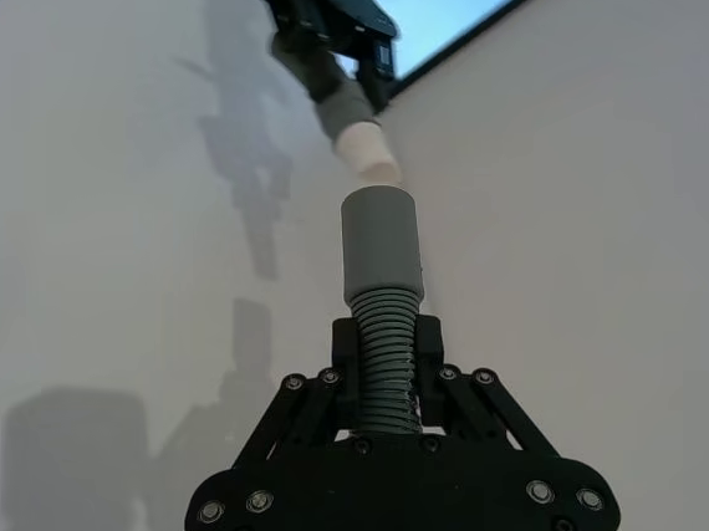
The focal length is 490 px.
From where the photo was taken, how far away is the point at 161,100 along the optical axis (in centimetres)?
36.0

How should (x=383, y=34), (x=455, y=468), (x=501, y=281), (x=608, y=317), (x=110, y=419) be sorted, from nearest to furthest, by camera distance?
(x=455, y=468) → (x=110, y=419) → (x=383, y=34) → (x=608, y=317) → (x=501, y=281)

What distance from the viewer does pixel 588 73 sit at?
606 millimetres

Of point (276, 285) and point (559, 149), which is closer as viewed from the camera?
point (276, 285)

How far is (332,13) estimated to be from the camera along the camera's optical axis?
0.27m

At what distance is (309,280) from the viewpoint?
375 mm

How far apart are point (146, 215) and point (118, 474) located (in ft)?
0.49

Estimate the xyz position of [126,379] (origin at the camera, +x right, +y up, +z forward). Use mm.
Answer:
(-114, -57, 246)

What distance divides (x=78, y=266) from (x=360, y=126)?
16.2 cm

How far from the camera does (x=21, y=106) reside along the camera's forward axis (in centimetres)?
27.5

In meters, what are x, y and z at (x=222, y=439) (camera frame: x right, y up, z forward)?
(-0.071, -0.094, 0.264)

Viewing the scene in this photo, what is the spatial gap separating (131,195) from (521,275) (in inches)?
15.42

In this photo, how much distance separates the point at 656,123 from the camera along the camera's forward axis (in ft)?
1.68

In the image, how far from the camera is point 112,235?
0.913ft

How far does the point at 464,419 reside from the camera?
0.14 m

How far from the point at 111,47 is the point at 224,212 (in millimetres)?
140

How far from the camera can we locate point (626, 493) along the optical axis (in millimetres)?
367

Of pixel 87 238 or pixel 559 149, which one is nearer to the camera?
pixel 87 238

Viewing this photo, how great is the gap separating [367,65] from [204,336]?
0.19 m

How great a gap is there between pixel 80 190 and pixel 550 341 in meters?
0.41

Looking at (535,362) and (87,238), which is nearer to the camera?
(87,238)

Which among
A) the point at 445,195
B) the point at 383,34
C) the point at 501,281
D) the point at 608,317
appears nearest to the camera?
the point at 383,34

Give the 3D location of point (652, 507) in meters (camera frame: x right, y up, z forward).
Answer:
(0.221, -0.180, 0.352)
